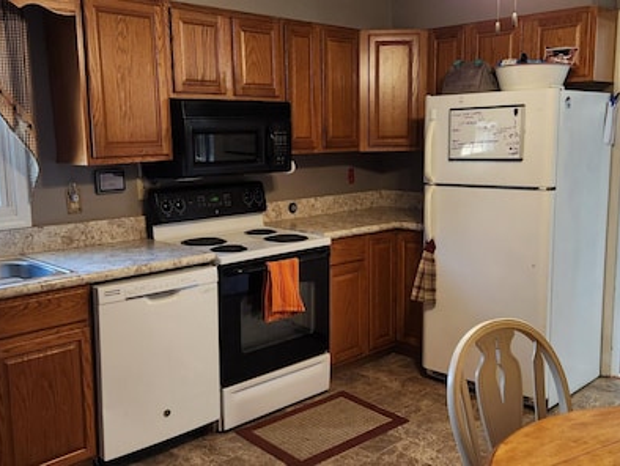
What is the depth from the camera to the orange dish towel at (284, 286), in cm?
313.5
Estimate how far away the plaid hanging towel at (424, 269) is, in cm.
359.0
